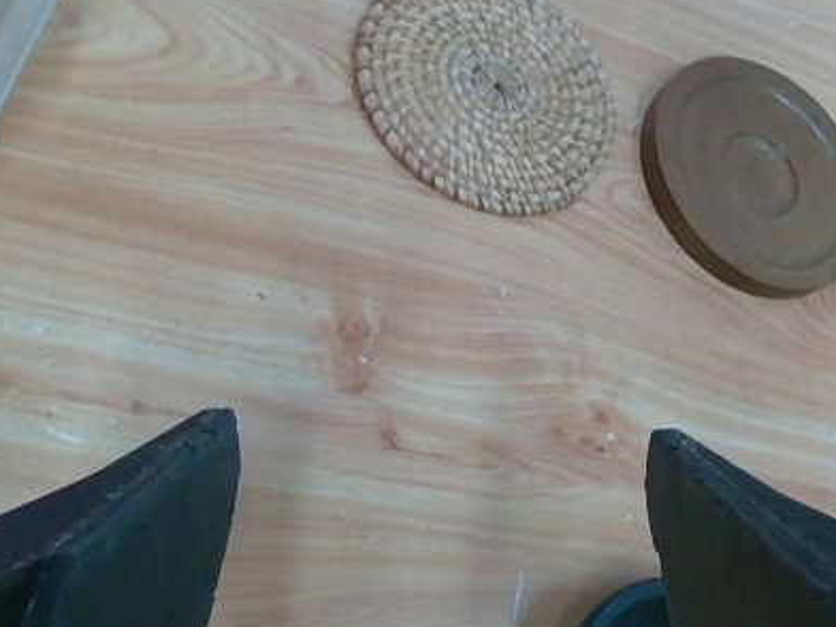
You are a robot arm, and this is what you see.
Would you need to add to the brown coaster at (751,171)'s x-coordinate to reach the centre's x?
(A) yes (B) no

(B) no

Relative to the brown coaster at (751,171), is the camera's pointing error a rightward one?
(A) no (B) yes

(A) no

